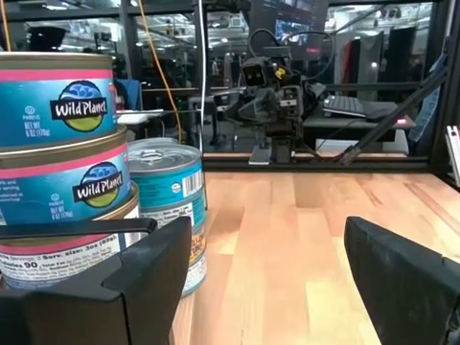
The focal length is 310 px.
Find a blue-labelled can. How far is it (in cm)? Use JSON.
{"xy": [35, 97], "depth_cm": 13.6}
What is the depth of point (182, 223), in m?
0.10
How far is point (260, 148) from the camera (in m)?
0.84
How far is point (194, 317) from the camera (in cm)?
31.4
